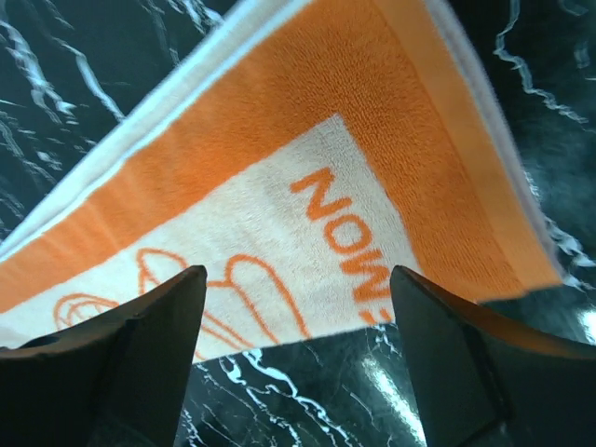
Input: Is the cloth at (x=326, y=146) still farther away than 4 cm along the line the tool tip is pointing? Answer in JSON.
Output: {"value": true}
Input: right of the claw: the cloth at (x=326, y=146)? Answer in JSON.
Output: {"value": true}
